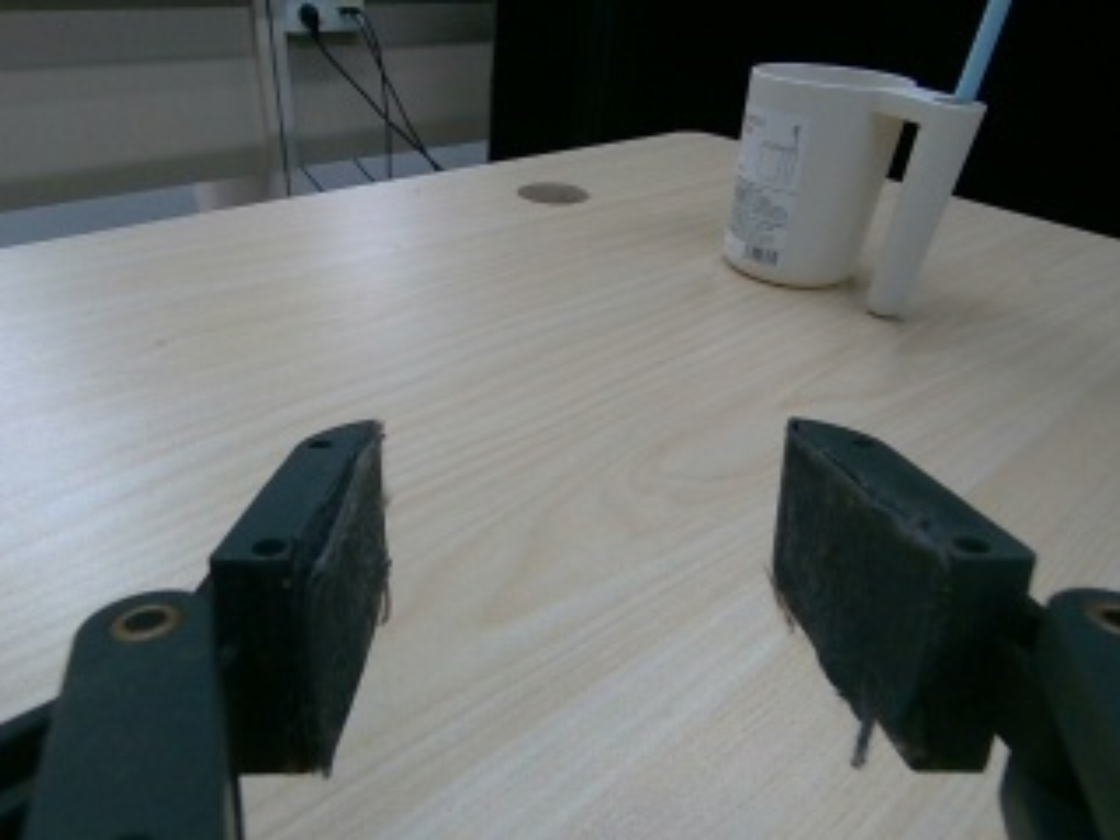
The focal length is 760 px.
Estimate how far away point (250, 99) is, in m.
1.50
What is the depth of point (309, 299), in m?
0.35
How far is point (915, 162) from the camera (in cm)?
32.6
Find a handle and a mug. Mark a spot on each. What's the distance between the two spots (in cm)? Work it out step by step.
Handle: at (946, 117), depth ≈ 30.8 cm
Mug: at (827, 113), depth ≈ 33.9 cm
Offset in the image plane ≈ 3.9 cm
Depth offset = 33.9 − 30.8 = 3.1 cm
Straight-line distance = √(offset in the image plane² + depth offset²) = √(3.9² + 3.1²) = 5.0 cm
